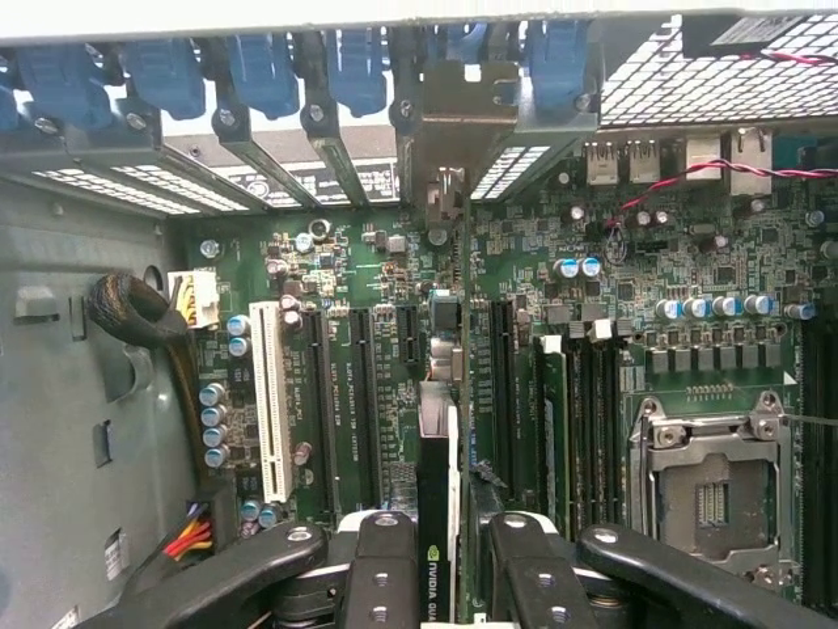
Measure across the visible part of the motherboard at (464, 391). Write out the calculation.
Actual size ≈ 27.4 cm
Endpoints: (203, 408), (804, 370)
Size in pixels = √((804 − 203)² + (408 − 370)²) = 602 px
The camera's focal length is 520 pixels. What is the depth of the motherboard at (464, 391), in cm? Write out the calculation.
Distance from the camera = focal length × actual size ÷ size in pixels = 520 × 27.4 ÷ 602 = 23.7 cm
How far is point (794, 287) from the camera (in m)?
0.233
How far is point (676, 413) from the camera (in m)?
0.234
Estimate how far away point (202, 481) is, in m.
0.228
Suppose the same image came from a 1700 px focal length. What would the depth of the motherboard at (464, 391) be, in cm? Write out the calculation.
Distance from the camera = focal length × actual size ÷ size in pixels = 1700 × 27.4 ÷ 602 = 77.4 cm
